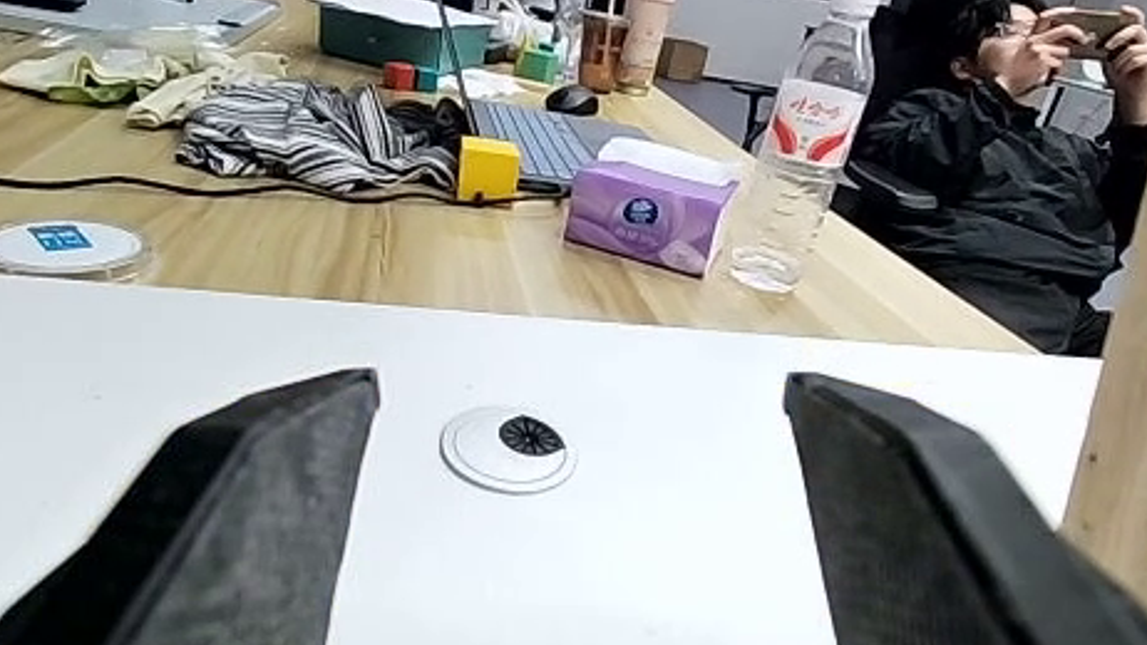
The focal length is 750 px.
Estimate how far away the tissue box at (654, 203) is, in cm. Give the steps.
Real size ~ 12.0 cm
Edge pixels: (574, 181), (722, 223)
Size in the image = sqrt((722 - 574)**2 + (223 - 181)**2) = 154 px
Distance = focal length * real size / size in the image = 750 * 12.0 / 154 = 58.4 cm
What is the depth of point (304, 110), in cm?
62.3
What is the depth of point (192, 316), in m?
0.36
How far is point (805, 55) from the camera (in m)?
0.54
